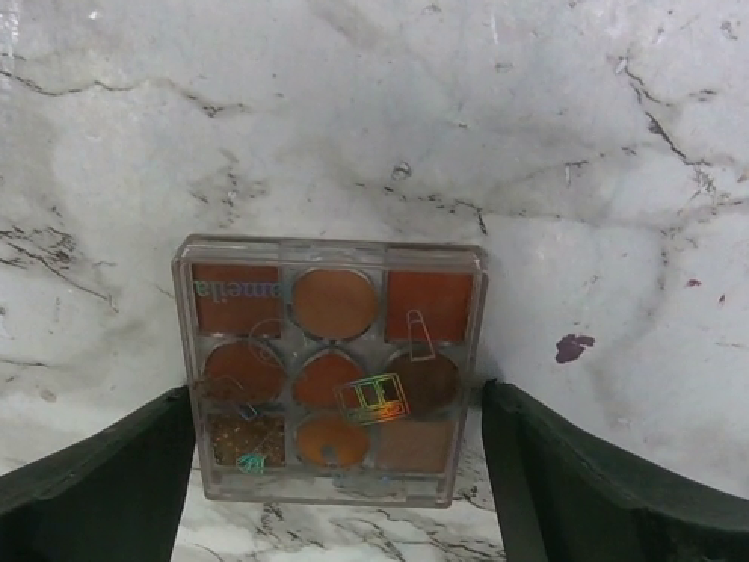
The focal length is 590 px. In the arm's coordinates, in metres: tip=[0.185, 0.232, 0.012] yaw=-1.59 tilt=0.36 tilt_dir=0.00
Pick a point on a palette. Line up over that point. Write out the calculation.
Palette: at (329, 351)
Going straight down, the gripper lands at: (343, 399)
Gap right in the picture ≈ -0.001 m
Gap up in the picture ≈ 0.019 m
Picture right, in the arm's axes = (cos(yaw), sin(yaw)) = (cos(-1.59), sin(-1.59)) = (-0.019, -1.000)
Picture up, in the arm's axes = (-sin(yaw), cos(yaw)) = (1.000, -0.019)
Move = gap right · picture right + gap up · picture up = -0.001 · (-0.019, -1.000) + 0.019 · (1.000, -0.019) = (0.019, 0.001) m
Goal = tip + move = (0.185, 0.232) + (0.019, 0.001) = (0.204, 0.233) m
Distance to move = √(0.019² + 0.001²) = 0.019 m
Already lined up (within 0.02 m)? 0.019 < 0.02, so yes
